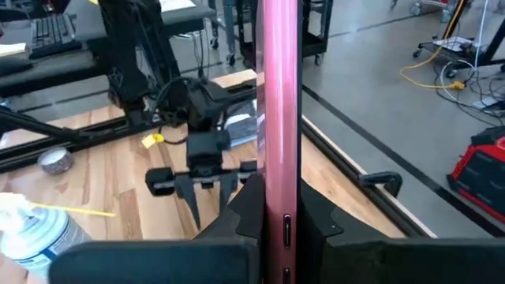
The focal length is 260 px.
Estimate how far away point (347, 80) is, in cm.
271.1
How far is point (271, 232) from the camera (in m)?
0.075
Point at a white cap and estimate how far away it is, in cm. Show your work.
Pixel: (16, 207)
Edges: (17, 194), (17, 231)
Span in the image = 231 - 194 = 37 px
True span ≈ 3.9 cm
Distance = focal length * true span / span in the image = 260 * 3.9 / 37 = 27.4 cm
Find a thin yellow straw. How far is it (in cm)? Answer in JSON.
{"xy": [77, 210], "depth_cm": 47.6}
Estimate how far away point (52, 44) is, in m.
0.866
